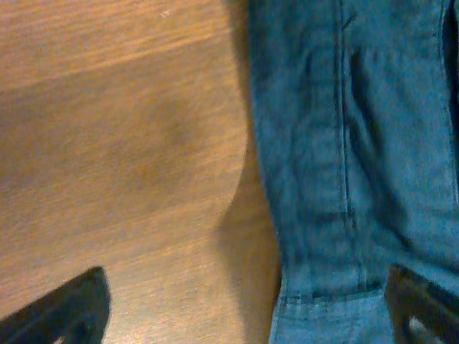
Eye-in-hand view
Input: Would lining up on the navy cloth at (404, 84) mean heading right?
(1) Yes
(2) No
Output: (1)
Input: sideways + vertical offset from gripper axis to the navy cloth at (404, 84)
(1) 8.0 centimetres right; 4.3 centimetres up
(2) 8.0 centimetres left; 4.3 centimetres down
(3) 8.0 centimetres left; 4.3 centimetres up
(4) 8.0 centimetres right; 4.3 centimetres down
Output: (1)
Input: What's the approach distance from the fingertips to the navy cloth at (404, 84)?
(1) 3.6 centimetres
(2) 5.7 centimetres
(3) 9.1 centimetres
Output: (3)
